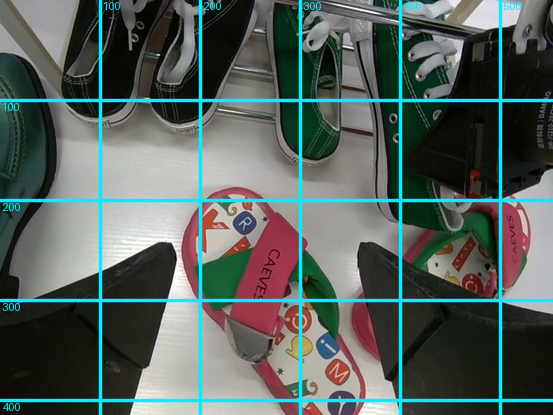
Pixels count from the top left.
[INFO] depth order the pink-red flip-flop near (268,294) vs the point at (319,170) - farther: point at (319,170)
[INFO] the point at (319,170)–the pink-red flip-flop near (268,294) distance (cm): 18.1
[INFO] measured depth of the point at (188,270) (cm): 33.3
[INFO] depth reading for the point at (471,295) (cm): 8.7
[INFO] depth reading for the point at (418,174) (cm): 27.9
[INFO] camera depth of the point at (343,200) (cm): 40.3
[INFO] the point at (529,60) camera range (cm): 18.3
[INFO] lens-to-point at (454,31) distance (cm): 23.8
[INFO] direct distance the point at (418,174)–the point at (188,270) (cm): 22.9
